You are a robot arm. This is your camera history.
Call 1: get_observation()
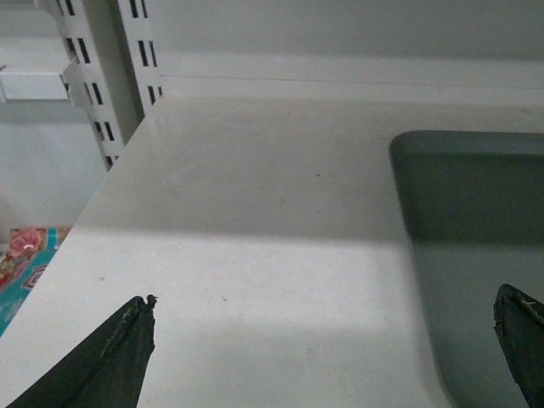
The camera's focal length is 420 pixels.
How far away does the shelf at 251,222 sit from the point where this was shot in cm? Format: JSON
{"estimate_cm": 31.1}
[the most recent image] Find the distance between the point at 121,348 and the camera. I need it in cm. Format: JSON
{"estimate_cm": 8.2}
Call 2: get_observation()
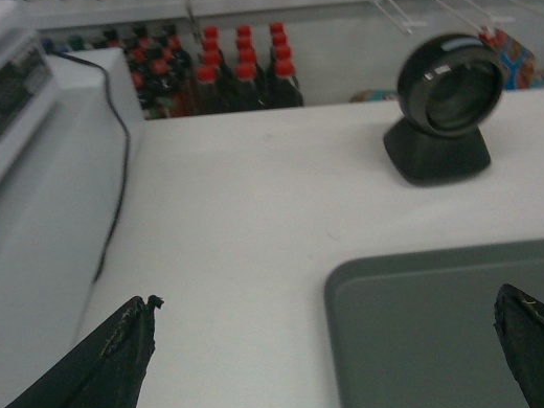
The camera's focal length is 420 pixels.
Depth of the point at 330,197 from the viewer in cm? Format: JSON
{"estimate_cm": 43.2}
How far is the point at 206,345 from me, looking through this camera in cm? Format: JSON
{"estimate_cm": 31.7}
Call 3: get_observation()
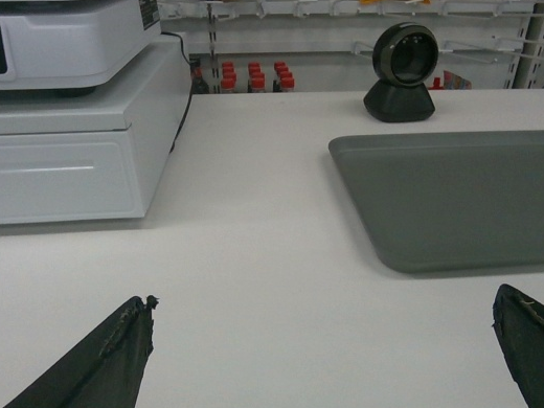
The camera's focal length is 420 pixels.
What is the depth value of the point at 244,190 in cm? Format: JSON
{"estimate_cm": 45.6}
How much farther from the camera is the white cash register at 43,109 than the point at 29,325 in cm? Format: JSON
{"estimate_cm": 5.2}
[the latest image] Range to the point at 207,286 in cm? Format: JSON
{"estimate_cm": 31.7}
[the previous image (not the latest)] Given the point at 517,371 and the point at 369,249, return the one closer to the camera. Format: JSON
{"estimate": "point at 517,371"}
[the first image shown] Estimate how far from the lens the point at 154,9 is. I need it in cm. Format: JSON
{"estimate_cm": 41.2}
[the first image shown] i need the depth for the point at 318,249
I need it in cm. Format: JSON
{"estimate_cm": 28.7}
